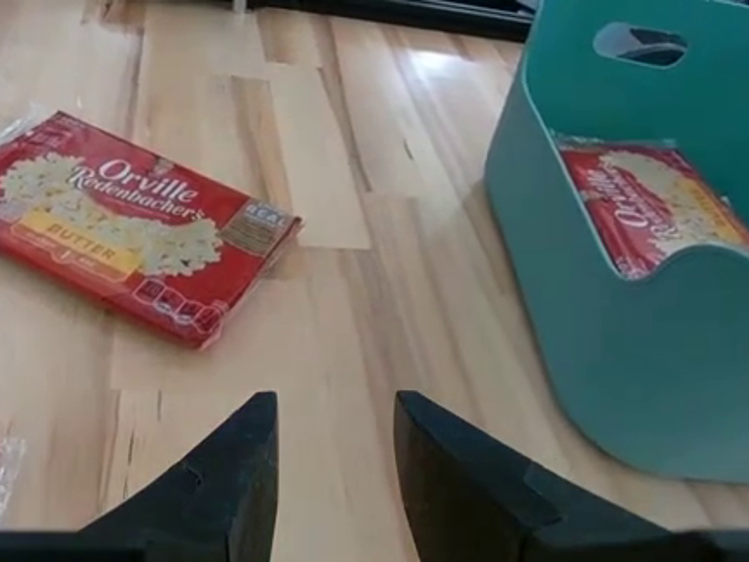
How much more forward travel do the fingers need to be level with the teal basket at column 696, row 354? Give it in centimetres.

8.2 cm

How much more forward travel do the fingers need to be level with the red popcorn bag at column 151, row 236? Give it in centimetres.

17.1 cm

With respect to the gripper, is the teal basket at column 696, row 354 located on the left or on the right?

Right

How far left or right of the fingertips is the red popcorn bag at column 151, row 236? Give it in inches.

Left by 3.1 in

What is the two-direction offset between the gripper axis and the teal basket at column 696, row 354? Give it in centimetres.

Right by 13.0 cm, then down by 2.6 cm

